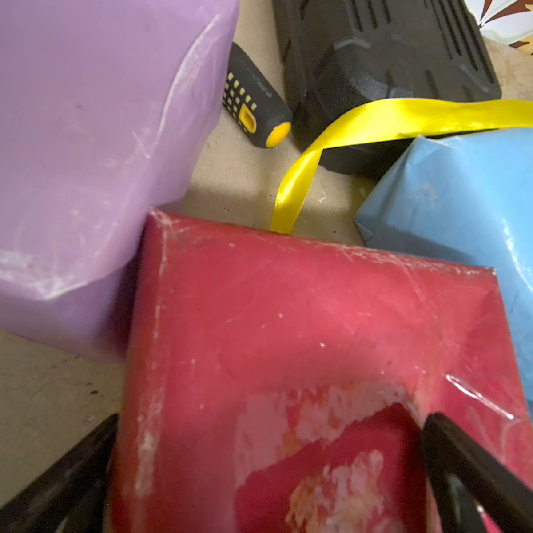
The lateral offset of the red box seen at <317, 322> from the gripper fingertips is 1.0cm right.
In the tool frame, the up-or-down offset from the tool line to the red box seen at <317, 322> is 3.7cm up.
